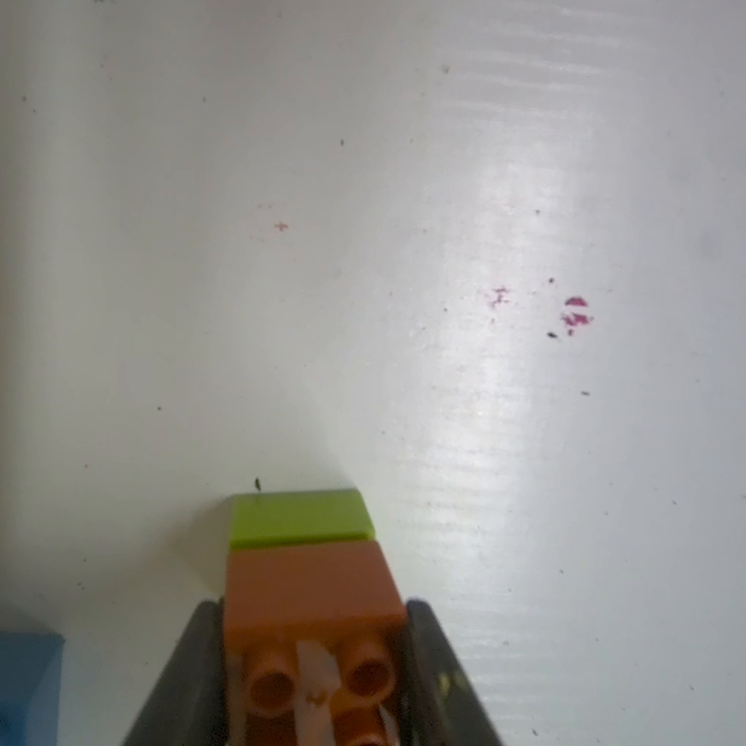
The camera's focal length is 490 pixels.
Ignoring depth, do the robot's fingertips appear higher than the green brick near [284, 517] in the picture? No
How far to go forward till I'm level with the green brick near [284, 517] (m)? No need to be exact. About 0.02 metres
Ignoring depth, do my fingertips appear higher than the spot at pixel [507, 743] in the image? Yes
